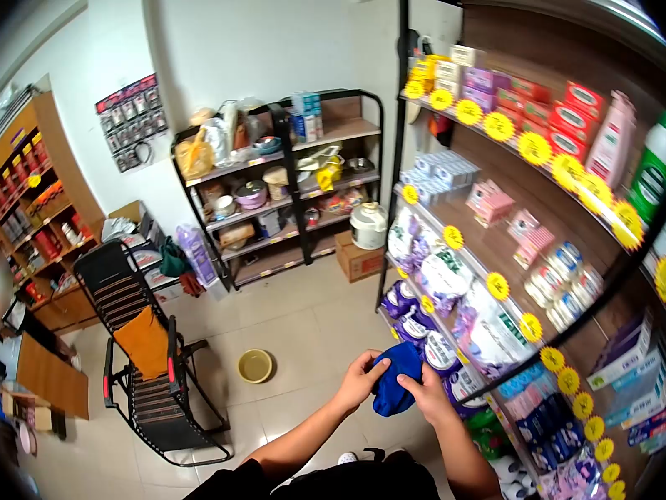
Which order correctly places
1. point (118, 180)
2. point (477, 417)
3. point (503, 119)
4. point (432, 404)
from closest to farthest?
1. point (432, 404)
2. point (503, 119)
3. point (477, 417)
4. point (118, 180)

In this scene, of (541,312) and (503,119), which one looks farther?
(541,312)

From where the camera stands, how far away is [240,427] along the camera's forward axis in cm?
128.5

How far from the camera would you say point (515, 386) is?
731 mm

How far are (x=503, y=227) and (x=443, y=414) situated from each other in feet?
2.42

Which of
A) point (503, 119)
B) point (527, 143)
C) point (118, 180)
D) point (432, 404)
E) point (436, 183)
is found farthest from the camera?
point (118, 180)

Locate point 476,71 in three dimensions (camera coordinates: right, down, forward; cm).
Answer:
(40.3, -49.7, 49.6)

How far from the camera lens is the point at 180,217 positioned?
5.131ft

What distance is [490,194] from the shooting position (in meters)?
0.85

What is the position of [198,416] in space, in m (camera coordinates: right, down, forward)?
(-0.757, 0.940, 1.059)

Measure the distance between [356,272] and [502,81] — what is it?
5.623 feet

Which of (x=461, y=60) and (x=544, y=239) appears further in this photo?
(x=544, y=239)

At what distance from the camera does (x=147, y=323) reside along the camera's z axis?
1.16 metres

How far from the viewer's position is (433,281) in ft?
3.53

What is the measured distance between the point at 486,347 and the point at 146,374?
184.3 cm

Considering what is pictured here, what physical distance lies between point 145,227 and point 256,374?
1388 mm

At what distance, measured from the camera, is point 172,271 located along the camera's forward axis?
66.22 inches

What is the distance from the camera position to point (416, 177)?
3.228 feet

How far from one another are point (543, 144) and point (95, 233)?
2781 mm

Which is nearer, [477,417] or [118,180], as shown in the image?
[477,417]

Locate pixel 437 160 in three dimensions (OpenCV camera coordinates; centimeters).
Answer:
(43.7, -37.1, 95.9)

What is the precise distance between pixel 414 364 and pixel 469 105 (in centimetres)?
66.0

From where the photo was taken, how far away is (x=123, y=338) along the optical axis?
112.5 cm
